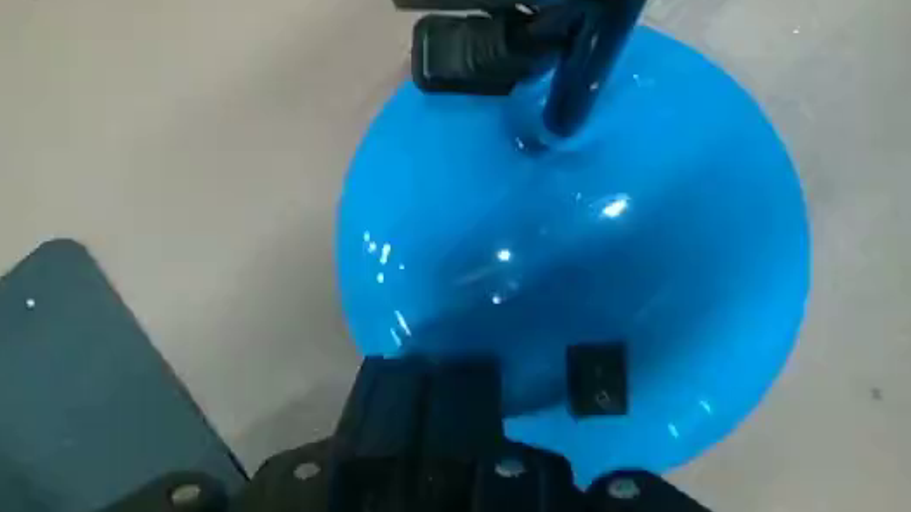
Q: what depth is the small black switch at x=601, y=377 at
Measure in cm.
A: 16.6 centimetres.
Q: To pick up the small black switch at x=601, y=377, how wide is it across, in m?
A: 0.014 metres.
